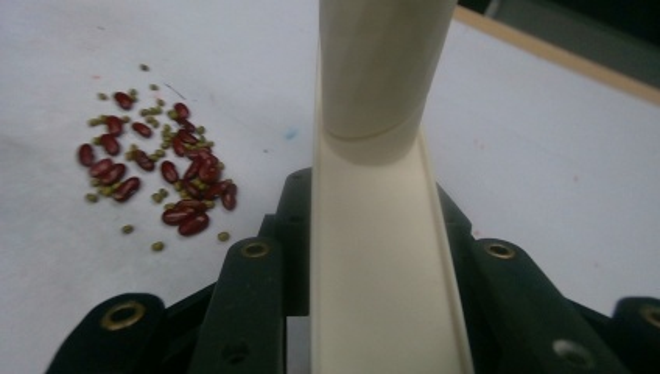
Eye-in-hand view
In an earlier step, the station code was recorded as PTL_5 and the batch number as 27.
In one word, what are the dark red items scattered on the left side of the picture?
Beans
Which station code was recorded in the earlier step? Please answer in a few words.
PTL_5
Who is nearer to the camera, the beans at pixel (x=168, y=172) or the spot at pixel (x=308, y=192)?
The spot at pixel (x=308, y=192) is the nearer one.
How far does the spot at pixel (x=92, y=203) lie from the point of view of this shot? (Unit: meters)
0.170 m or so.
What's the camera depth reading for the spot at pixel (x=182, y=81)? (Unit: meters)
Somewhere near 0.238 m.
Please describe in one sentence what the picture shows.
A black gripper holds a cream-coloured object with a cylindrical part above a white surface, on which dark red beans and smaller green ones are scattered to the left.
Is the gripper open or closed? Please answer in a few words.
Closed around an object
